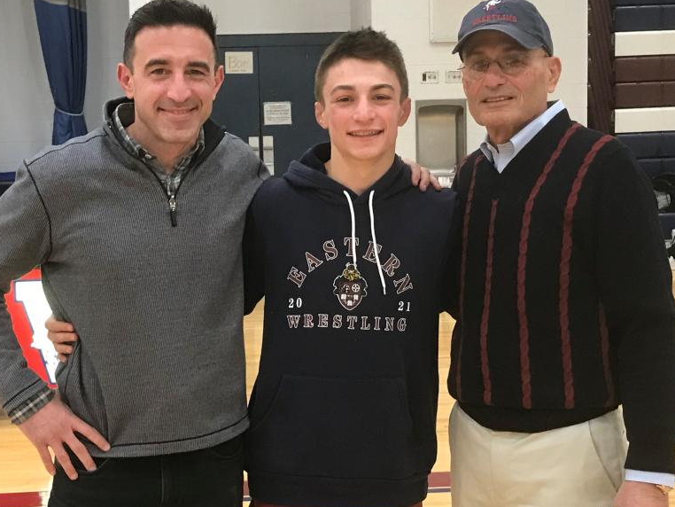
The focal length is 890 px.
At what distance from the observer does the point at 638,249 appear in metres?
1.72

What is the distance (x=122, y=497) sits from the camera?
1.77 metres

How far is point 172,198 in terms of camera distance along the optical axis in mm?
1811

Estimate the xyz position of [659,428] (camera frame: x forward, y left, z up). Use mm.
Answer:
(1722, -617, -336)

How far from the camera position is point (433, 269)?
6.18 ft

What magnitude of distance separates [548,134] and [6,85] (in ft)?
26.8

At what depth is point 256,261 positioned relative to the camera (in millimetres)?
1943

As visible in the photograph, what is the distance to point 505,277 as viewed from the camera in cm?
182

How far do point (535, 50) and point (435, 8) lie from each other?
6754 mm

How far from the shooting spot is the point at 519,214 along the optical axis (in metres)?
1.81

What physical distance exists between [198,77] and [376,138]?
1.28 feet

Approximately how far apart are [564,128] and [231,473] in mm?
998

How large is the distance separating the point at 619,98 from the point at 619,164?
8.93 m

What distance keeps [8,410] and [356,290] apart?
74 centimetres

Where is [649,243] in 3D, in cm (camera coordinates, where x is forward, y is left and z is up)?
(173, -60, 2)

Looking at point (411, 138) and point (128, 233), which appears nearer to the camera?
point (128, 233)

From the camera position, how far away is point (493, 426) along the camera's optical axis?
1.87 metres

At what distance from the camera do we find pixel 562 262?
1781mm

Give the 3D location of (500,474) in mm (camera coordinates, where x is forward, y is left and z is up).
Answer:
(1858, -339, -459)

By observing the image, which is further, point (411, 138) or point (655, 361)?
point (411, 138)

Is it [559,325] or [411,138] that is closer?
[559,325]
